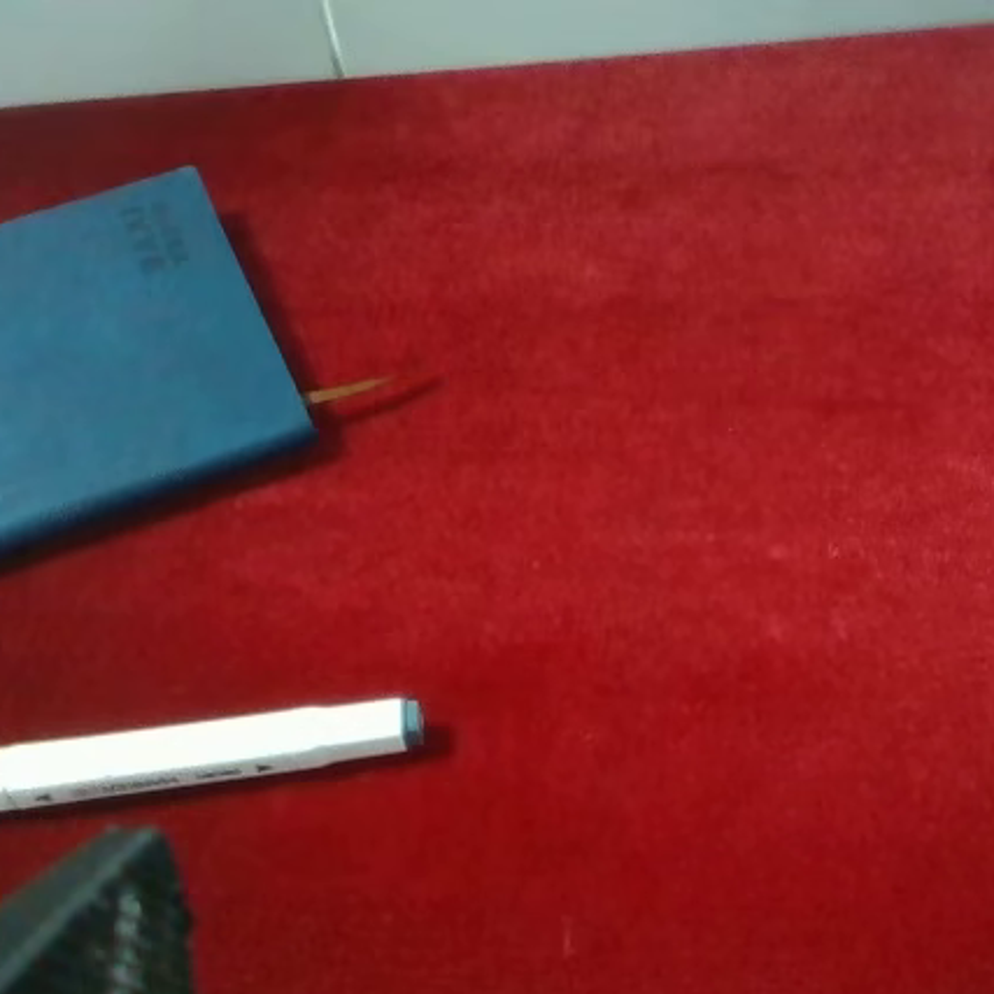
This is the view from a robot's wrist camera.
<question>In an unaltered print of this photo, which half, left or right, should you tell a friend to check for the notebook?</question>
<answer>left</answer>
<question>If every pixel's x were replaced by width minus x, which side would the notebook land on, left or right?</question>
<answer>right</answer>
